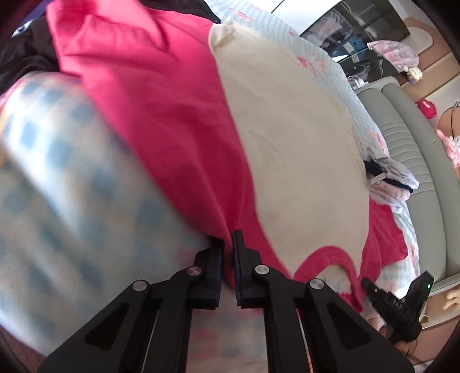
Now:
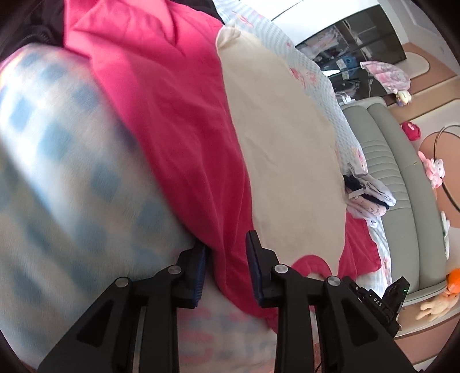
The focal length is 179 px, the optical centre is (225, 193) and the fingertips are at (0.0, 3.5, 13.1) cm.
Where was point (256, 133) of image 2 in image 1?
[261, 125]
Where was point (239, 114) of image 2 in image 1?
[239, 108]
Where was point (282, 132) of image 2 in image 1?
[293, 122]
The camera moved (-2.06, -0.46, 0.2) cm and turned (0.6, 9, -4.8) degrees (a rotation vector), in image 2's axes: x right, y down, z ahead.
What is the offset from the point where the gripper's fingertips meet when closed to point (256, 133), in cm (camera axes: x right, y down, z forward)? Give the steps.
Same point in image 1: (261, 125)
Lens distortion: small
With the camera's turn undone = (261, 125) rotated by (-0.6, -9, 4.8) degrees = (238, 131)
Parallax in x = 238 - 256 = -18 px
Pixels from centre = 238 - 225 = 13 px
Depth = (focal length · move right - pixels from centre · move ahead) / parallax = (179 · (-2.06) - 13 · 0.2) / (-18) = (-368.74 - 2.6) / (-18) = -371.34 / (-18) = 20.6 cm
Right of the camera ≈ 3.8 cm
Down from the camera ≈ -7.3 cm
From the fingertips = (right, down, depth) - fingertips = (3.8, -7.3, 20.6) - (0.0, 3.5, 13.1) = (3.8, -10.8, 7.5) cm
Would closing now pinch that exact spot? no
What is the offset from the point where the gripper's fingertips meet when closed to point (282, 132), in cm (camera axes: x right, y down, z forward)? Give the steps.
Same point in image 1: (293, 122)
Lens distortion: too large to triangulate
Depth by eye ≈ 26.9 cm
Right of the camera ≈ 9.2 cm
Down from the camera ≈ -9.9 cm
From the fingertips = (right, down, depth) - fingertips = (9.2, -9.9, 26.9) - (0.0, 3.5, 13.1) = (9.2, -13.4, 13.8) cm
Would closing now pinch that exact spot? no
